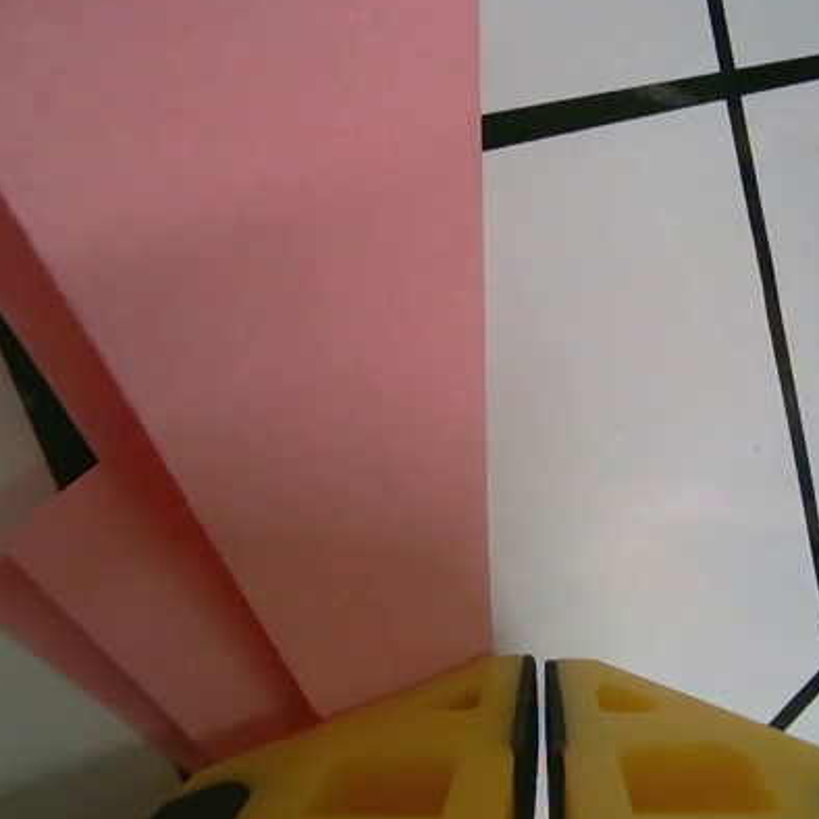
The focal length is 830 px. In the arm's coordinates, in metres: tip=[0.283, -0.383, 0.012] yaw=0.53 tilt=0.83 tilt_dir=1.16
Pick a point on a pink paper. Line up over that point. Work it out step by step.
Pink paper: pixel (3, 593)
Going straight down, the gripper lands at: (509, 681)
Gap right in the image ≈ -0.052 m
Gap up in the image ≈ 0.019 m
Image right, in the arm's axes = (cos(yaw), sin(yaw)) = (cos(0.53), sin(0.53)) = (0.863, 0.506)
Image up, in the arm's axes = (-sin(yaw), cos(yaw)) = (-0.506, 0.863)
Move = gap right × image right + gap up × image up = -0.052 × (0.863, 0.506) + 0.019 × (-0.506, 0.863) = (-0.054, -0.010) m
Target = tip + move = (0.283, -0.383) + (-0.054, -0.010) = (0.229, -0.393) m
Length of the move = √((-0.054)² + (-0.010)²) = 0.055 m
Lined up to begin with (within 0.02 m)? 0.055 ≥ 0.02, so no
